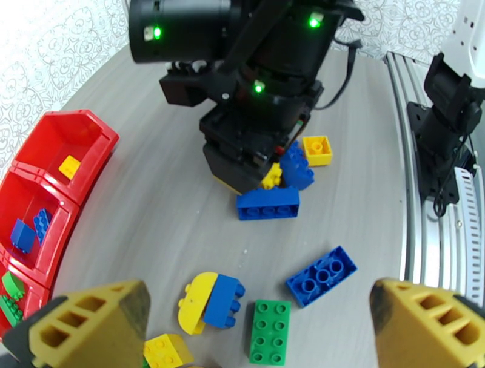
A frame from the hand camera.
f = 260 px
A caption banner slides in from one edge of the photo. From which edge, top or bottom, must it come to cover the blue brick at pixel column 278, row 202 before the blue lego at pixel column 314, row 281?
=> Top.
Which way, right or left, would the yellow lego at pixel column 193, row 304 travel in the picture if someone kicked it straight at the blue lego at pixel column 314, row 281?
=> Right.
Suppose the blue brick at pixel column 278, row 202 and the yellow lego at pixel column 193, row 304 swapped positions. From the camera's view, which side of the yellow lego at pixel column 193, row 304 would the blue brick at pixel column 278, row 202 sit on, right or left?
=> Left.
